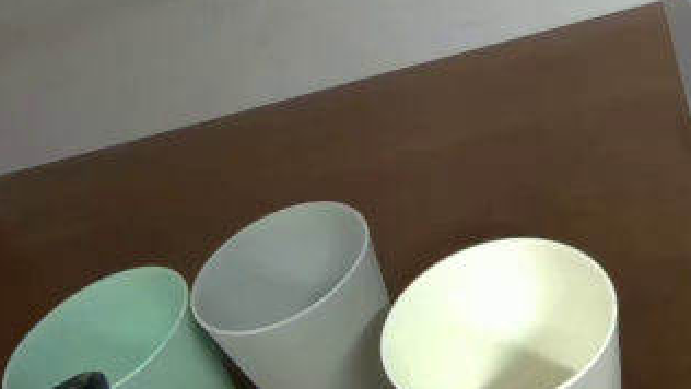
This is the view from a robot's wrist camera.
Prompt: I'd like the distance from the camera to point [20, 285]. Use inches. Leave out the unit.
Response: 22.2

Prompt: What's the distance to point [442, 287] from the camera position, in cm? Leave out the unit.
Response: 26.0

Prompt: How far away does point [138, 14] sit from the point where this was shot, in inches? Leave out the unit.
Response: 25.7

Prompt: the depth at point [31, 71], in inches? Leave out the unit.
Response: 27.6

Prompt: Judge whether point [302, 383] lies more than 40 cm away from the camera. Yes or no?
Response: no

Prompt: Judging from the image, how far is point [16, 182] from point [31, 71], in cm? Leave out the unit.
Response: 11.4

